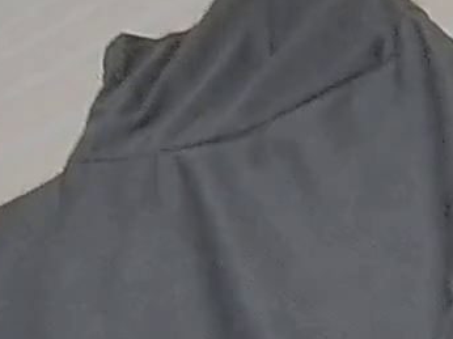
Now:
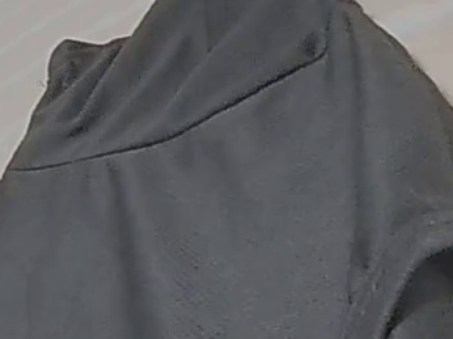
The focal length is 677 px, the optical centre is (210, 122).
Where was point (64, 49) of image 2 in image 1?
[120, 42]
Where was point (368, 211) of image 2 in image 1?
out of view
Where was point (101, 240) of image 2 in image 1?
[180, 235]
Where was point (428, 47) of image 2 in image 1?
out of view
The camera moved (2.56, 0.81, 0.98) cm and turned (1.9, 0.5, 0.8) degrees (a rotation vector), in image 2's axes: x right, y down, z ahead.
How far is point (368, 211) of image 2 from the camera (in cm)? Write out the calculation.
Same point in image 1: out of view, so can't triangulate
Estimated depth ≈ 16.1 cm
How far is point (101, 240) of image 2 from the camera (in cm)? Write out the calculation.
Same point in image 1: (180, 235)
Lens distortion: small
With the camera's turn undone = (180, 235) rotated by (-1.9, -0.5, -0.8) degrees = (176, 259)
Shift in x = 176 - 101 = 75 px
Pixels from centre = 176 - 210 = -34 px
Depth = (focal length * move right - pixels from centre * move ahead) / shift = (677 * 2.56 - (-34) * 0.98) / 75 = (1733.12 - (-33.32)) / 75 = 1766.44 / 75 = 23.6 cm
